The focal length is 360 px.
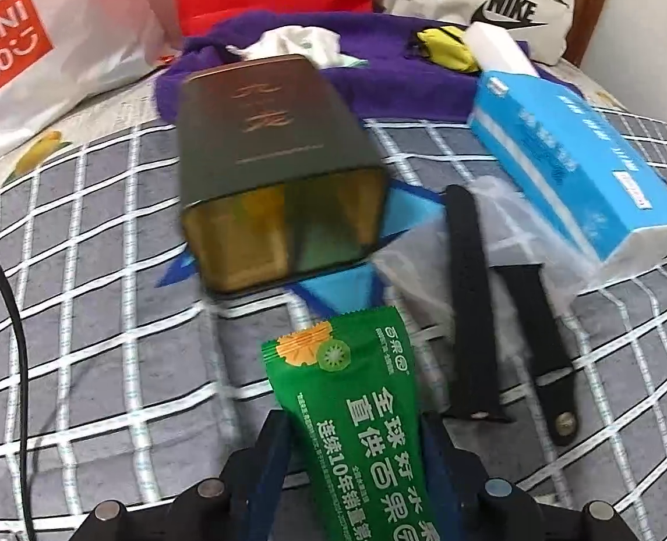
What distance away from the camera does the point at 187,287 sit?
155 mm

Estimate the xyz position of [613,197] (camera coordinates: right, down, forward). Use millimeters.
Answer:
(139, -44, 138)

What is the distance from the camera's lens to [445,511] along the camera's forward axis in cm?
7.1

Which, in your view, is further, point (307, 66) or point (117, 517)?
point (307, 66)

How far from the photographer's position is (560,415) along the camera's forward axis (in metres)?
0.127

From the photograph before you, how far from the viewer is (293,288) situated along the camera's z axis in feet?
0.535

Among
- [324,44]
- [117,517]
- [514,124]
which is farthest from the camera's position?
[324,44]

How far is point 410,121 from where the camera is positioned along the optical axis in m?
0.247

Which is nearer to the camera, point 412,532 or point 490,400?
point 412,532

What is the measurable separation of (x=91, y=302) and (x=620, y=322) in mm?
287

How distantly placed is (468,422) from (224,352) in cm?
10.4

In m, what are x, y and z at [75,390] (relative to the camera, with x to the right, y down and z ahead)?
(-0.121, 0.049, 0.127)

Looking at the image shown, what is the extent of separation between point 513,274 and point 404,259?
5.7 cm

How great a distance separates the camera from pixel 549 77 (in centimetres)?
27.9

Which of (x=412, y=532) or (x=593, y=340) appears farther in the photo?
(x=593, y=340)

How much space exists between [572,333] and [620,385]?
0.042 metres

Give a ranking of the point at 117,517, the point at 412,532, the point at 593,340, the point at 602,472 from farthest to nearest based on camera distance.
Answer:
1. the point at 593,340
2. the point at 602,472
3. the point at 412,532
4. the point at 117,517

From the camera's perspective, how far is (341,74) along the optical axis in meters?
0.213

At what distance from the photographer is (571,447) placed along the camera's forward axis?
0.390 ft

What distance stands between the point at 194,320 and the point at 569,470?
0.584 ft

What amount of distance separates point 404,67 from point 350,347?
301mm

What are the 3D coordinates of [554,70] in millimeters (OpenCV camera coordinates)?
(330, -331, 416)

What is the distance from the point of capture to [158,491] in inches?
4.06
